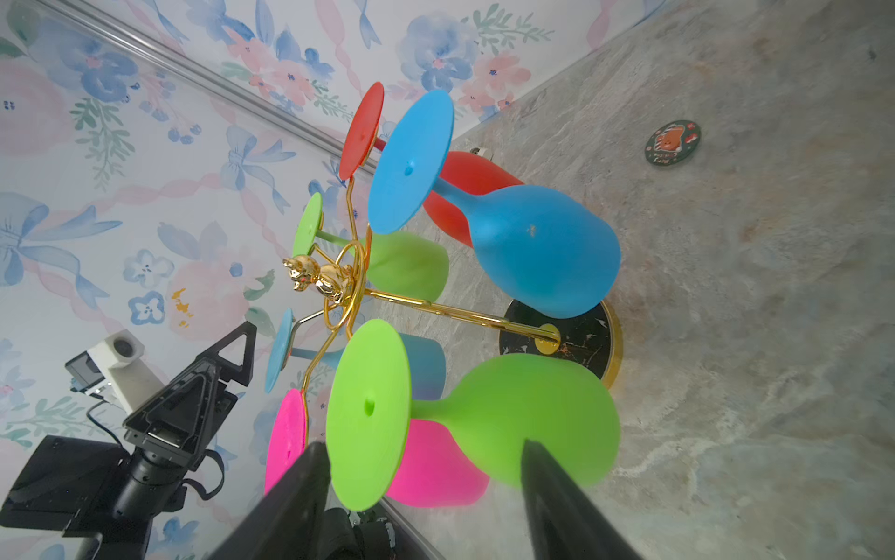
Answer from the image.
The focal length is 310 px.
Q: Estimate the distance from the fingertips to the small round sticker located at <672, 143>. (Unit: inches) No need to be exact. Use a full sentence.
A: Right now, the small round sticker located at <672, 143> is 16 inches from the gripper tips.
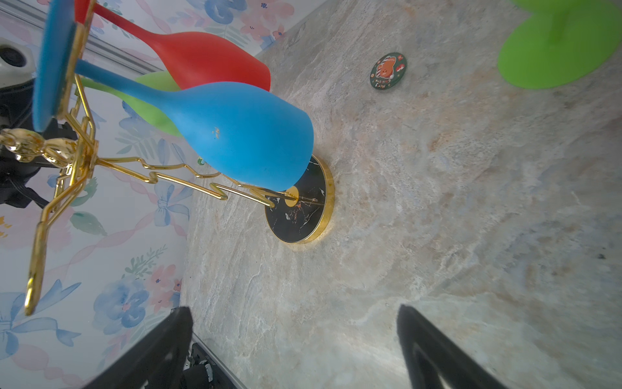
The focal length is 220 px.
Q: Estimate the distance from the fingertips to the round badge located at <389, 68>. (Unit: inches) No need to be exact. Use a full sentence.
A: Right now, the round badge located at <389, 68> is 13 inches from the gripper tips.
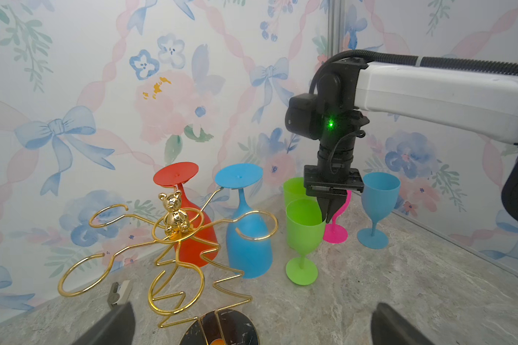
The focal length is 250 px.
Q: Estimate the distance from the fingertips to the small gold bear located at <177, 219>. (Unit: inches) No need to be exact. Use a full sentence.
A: Right now, the small gold bear located at <177, 219> is 9 inches from the gripper tips.
